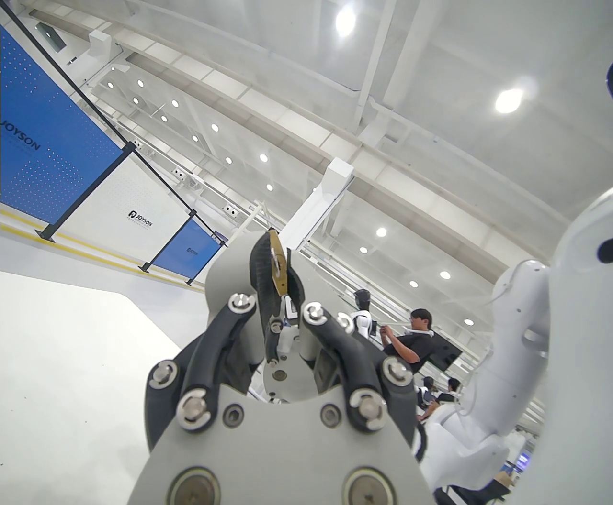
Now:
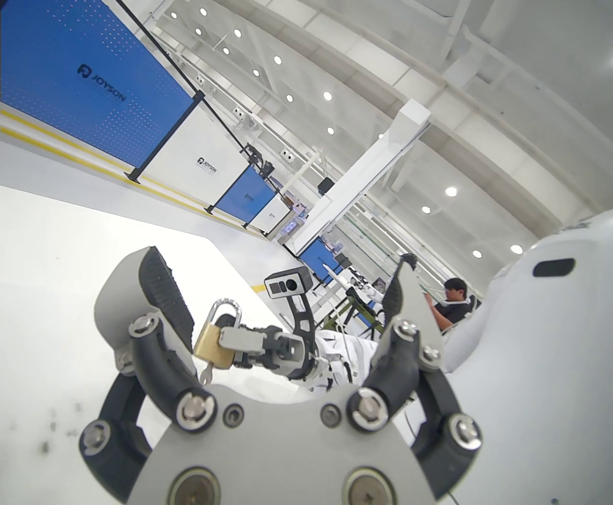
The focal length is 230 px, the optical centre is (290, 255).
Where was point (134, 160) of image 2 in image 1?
[52, 217]
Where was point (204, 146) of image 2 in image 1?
[136, 198]
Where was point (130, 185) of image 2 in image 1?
[42, 244]
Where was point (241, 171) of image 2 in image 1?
[180, 224]
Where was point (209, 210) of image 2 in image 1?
[144, 268]
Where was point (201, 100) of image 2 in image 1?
[132, 152]
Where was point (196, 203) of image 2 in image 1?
[128, 262]
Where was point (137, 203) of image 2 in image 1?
[47, 264]
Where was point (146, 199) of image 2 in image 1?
[63, 259]
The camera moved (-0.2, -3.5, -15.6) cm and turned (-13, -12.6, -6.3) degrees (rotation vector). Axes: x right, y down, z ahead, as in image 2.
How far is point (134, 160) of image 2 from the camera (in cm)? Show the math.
In image 1: (52, 217)
Lens distortion: too large to triangulate
Depth ≈ 229.8 cm
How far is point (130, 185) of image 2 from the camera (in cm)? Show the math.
In image 1: (42, 244)
Lens distortion: too large to triangulate
Depth ≈ 221.3 cm
